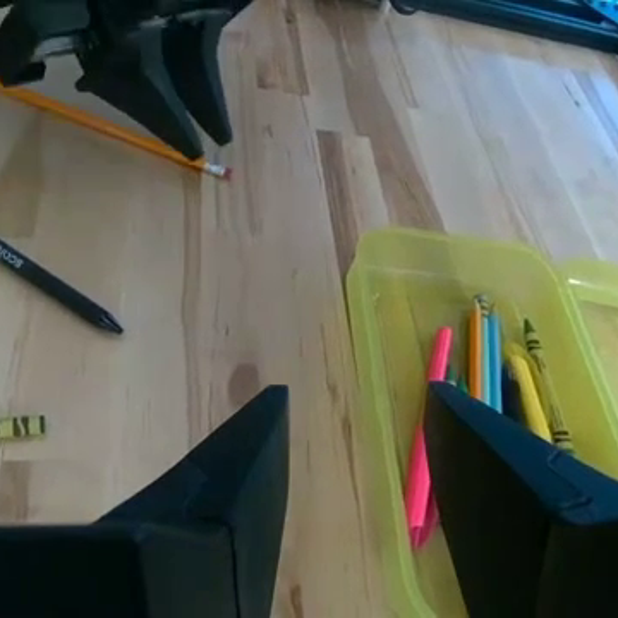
Operator: To measure how far the black pen located at (11, 258) is from the gripper, holding the tape's zero end at the gripper, which way would the tape run as seen from the camera, right or left?
Robot: Left
Operator: A hand reaching in from which edge of the photo is less likely to knock the black pen located at (11, 258), left or right?
Robot: Right
